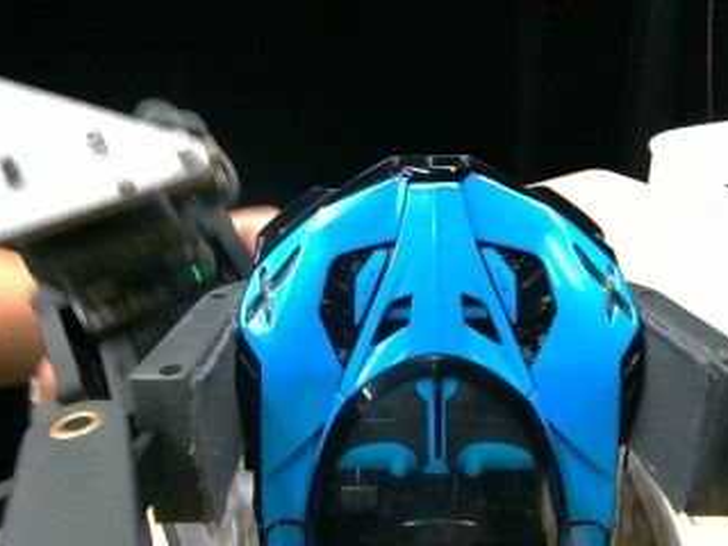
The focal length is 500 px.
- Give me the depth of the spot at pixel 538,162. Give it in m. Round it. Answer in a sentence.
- In camera coordinates, the spot at pixel 538,162 has a depth of 1.33 m.
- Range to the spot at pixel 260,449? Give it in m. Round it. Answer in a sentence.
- In this image, the depth of the spot at pixel 260,449 is roughly 0.08 m.
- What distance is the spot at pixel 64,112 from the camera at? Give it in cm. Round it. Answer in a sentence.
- The camera is separated from the spot at pixel 64,112 by 14 cm.
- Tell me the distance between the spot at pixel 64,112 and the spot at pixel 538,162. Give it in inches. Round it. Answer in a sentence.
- Measured in 3D, the distance from the spot at pixel 64,112 to the spot at pixel 538,162 is 53 in.
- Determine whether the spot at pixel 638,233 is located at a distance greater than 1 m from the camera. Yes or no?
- no
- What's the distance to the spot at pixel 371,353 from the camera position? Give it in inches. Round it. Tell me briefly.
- The spot at pixel 371,353 sits 3 in from the camera.
